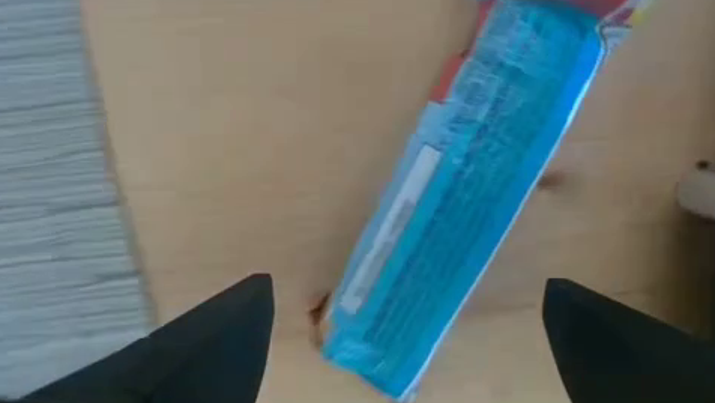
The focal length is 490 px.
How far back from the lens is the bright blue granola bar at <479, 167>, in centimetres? 11.4 cm
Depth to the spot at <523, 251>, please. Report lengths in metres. 0.134 m
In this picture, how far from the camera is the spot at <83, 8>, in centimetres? 11.8 cm
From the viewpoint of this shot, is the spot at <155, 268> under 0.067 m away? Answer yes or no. No
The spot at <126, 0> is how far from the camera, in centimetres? 11.8 cm
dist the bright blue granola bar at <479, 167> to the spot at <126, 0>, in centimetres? 9.3 cm
